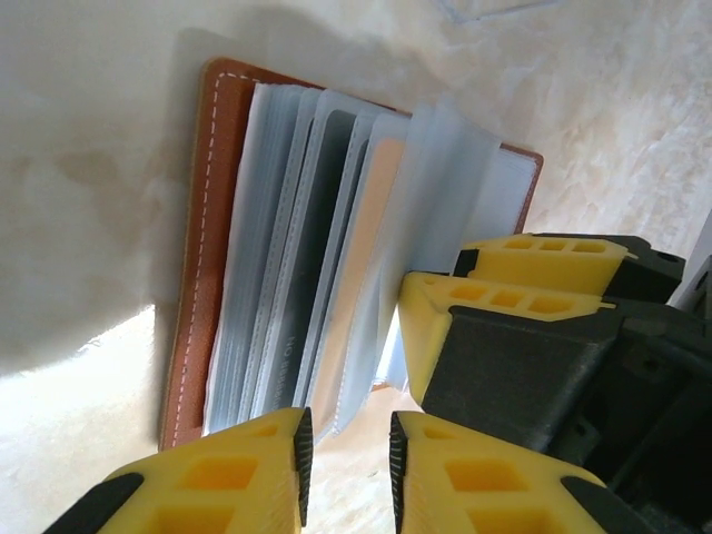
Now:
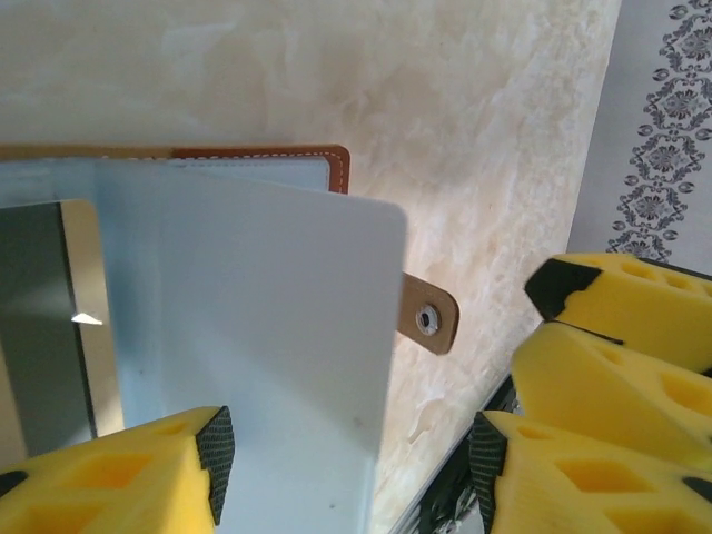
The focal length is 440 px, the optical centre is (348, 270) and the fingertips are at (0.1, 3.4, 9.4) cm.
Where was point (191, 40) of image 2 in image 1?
[513, 75]
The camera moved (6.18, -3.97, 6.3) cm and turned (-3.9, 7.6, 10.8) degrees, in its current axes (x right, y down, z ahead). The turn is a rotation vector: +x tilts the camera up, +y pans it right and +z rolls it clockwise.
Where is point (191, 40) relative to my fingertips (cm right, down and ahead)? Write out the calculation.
Same point in image 1: (513, 75)
Lens distortion: small
With the camera's turn undone = (513, 75) rotated by (3.9, -7.6, -10.8) degrees = (412, 23)
Parallax in x = 412 - 191 = 221 px
Pixels from centre = 412 - 348 = 64 px
Depth = (focal length · move right - pixels from centre · move ahead) / parallax = (440 · 6.18 - 64 · 6.3) / 221 = (2719.2 - 403.2) / 221 = 2316 / 221 = 10.5 cm
Right of the camera = (x - centre x) · depth / focal length = (191 - 348) · 10.5 / 440 = -3.7 cm
Down from the camera = (y - centre y) · depth / focal length = (40 - 270) · 10.5 / 440 = -5.5 cm
From the fingertips = (right, down, depth) - fingertips = (-3.7, -5.5, 10.5) - (0.1, 3.4, 9.4) = (-3.8, -8.9, 1.1) cm
Between the fingers? no
